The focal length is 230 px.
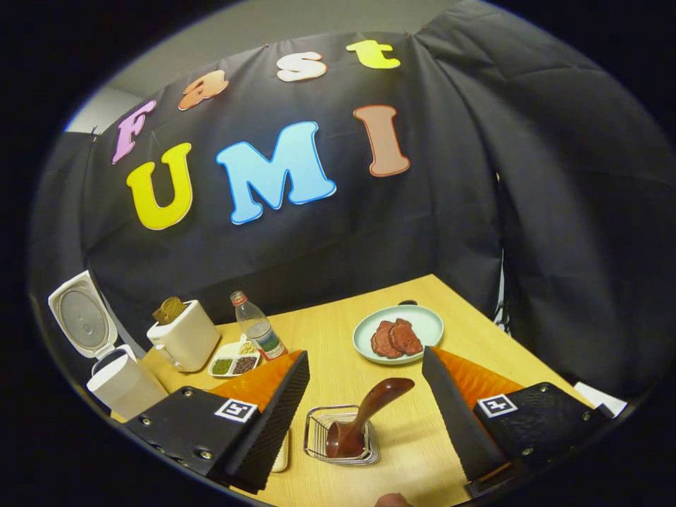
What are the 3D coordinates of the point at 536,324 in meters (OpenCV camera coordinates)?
(0.681, 0.281, 0.519)

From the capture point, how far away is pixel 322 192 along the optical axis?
2.288 feet

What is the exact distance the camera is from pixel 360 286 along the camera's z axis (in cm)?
79.2

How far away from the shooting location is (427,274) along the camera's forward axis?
2.659 feet

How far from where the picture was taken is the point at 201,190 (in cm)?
65.0

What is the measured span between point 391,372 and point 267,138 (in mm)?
810

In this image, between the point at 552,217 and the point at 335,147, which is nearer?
the point at 552,217

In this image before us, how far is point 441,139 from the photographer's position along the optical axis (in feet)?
2.091

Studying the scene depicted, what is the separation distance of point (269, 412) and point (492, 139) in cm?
84.5

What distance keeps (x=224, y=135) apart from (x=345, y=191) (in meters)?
0.499

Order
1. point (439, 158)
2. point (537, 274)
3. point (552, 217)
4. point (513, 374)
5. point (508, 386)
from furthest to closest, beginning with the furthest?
point (439, 158) > point (537, 274) > point (552, 217) > point (513, 374) > point (508, 386)

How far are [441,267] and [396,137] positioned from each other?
56.7 cm

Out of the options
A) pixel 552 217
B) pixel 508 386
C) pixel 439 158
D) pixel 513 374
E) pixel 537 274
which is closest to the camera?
pixel 508 386

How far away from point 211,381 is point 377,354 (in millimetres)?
437

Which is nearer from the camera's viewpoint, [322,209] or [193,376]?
[193,376]

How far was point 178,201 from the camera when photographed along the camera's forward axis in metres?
0.644

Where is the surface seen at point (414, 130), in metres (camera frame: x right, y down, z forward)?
(0.259, -0.503, 0.667)

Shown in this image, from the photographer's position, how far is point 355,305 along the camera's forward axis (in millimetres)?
670

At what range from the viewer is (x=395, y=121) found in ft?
2.149

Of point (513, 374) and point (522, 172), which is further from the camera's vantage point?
point (522, 172)

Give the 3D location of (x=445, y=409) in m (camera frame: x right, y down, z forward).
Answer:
(0.051, 0.090, 0.078)

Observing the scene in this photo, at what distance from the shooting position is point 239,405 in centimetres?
6.7

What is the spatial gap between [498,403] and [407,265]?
762 mm
